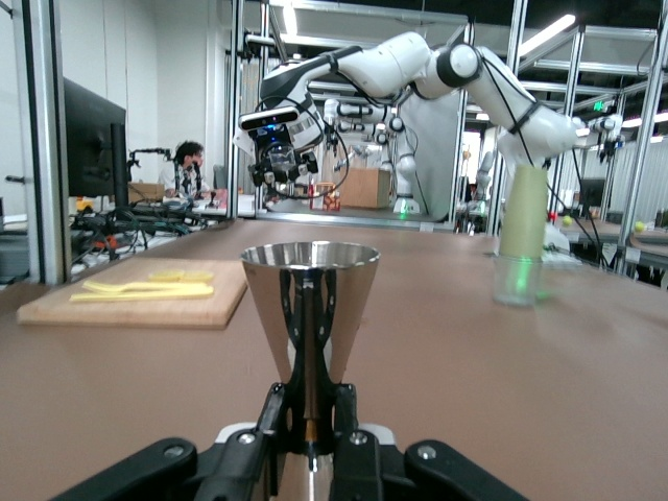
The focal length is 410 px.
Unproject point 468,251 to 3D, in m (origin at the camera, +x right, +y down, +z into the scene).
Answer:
(0.422, -0.013, 1.305)

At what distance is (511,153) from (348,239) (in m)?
0.582

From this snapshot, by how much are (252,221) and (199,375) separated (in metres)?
1.445

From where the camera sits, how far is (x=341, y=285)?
0.120 metres

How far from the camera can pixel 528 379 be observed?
406 mm

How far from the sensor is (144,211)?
1.451 metres

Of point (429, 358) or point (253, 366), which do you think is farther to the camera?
point (429, 358)

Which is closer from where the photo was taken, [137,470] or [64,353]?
[137,470]

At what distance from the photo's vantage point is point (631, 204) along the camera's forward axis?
1.799 metres

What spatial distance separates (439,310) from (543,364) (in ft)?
0.656

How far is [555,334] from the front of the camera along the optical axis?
1.807 feet

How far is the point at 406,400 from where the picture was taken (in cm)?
35.1

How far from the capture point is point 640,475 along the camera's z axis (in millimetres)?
274

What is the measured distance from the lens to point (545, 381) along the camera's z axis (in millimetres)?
403

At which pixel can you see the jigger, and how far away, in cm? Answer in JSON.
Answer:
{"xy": [310, 313], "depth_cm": 12.0}

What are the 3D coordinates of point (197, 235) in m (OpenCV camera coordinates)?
(-0.436, -0.062, 1.260)

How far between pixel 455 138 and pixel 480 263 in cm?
155.8

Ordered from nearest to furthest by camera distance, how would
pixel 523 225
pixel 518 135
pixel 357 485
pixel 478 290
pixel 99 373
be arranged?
pixel 357 485
pixel 99 373
pixel 523 225
pixel 478 290
pixel 518 135
